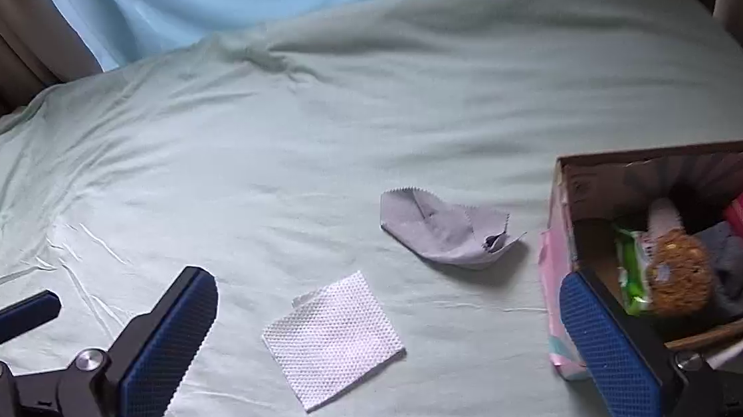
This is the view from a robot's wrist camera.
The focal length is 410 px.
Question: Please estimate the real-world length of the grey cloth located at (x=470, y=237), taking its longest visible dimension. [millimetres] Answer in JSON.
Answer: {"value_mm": 143}

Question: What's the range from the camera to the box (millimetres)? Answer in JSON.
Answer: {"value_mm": 333}

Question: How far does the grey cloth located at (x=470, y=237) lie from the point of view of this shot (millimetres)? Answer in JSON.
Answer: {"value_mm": 400}

